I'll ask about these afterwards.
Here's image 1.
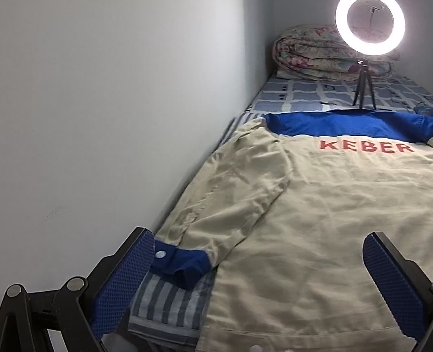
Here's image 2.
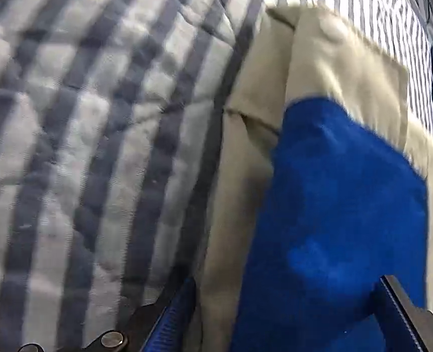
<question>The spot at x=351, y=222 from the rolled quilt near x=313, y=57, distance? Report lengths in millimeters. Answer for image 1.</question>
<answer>Roughly 1184mm in a straight line.</answer>
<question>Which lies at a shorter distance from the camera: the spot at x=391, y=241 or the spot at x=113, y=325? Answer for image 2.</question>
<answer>Closer: the spot at x=113, y=325</answer>
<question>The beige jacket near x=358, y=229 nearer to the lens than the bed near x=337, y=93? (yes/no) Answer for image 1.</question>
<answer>yes</answer>
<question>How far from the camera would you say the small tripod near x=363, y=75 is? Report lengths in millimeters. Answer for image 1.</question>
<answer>Depth: 783mm.</answer>
